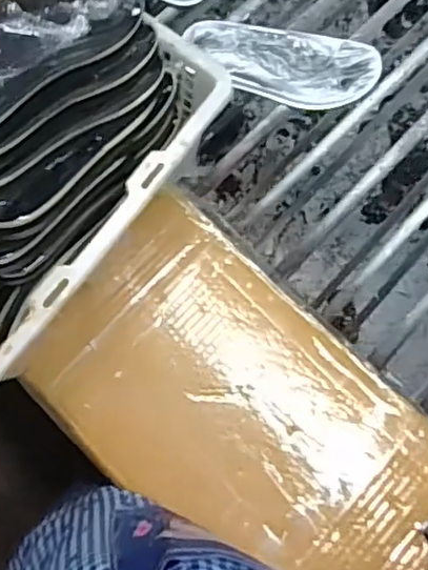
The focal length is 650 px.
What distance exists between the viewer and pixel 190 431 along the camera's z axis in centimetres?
64.3

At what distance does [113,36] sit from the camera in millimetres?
483

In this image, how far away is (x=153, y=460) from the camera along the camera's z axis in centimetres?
63.7

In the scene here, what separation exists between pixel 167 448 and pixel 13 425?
0.810 m

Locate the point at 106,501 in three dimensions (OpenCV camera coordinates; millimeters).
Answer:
(-94, 182, 600)

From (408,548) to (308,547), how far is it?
0.086 meters

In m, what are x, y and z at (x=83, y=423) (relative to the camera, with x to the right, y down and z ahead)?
(-0.125, 0.128, 0.646)

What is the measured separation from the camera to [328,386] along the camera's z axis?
0.657 metres

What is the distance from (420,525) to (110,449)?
0.929ft

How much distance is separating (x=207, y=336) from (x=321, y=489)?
0.169m

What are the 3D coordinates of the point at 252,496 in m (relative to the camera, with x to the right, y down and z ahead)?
(0.033, 0.186, 0.635)

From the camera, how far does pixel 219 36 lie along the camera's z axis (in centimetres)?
75.8

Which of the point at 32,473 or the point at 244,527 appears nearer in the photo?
the point at 244,527

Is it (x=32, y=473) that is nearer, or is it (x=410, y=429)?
(x=410, y=429)

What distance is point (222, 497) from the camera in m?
0.633

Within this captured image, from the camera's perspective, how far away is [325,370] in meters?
0.659

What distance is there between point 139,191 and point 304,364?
9.93 inches

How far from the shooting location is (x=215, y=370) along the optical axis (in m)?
0.655

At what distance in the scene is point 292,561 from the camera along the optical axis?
0.626 metres

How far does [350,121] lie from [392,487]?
40.0 centimetres
